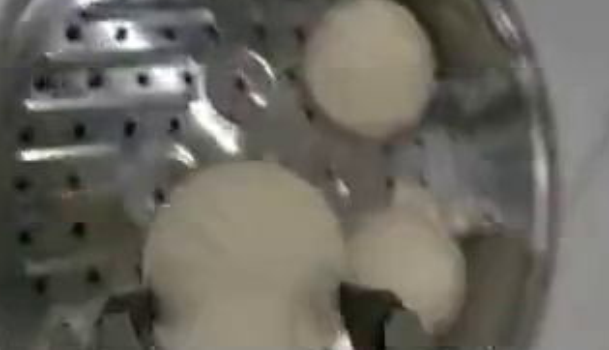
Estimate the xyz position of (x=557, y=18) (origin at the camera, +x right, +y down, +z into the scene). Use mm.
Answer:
(264, -166, 699)

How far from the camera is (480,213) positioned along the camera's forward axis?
378 millimetres

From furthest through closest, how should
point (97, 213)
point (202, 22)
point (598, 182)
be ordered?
point (598, 182)
point (202, 22)
point (97, 213)

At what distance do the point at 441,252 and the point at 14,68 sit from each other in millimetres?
235

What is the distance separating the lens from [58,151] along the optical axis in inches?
11.18

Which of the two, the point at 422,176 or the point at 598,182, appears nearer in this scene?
the point at 422,176

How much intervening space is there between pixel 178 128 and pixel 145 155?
0.075 ft

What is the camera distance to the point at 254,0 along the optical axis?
1.127ft

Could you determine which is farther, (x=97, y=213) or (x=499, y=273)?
(x=499, y=273)

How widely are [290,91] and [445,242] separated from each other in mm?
117

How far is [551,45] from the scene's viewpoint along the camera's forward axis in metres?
0.692

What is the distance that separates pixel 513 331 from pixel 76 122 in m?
0.241

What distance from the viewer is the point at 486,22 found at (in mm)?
342

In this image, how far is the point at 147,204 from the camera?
1.005 feet

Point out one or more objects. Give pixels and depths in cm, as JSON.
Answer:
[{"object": "perforated tray", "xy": [120, 176], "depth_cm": 29.9}]

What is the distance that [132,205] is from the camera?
0.991ft

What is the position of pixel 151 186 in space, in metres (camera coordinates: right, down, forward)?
(-0.076, 0.006, 0.308)

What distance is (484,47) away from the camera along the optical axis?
1.157 feet
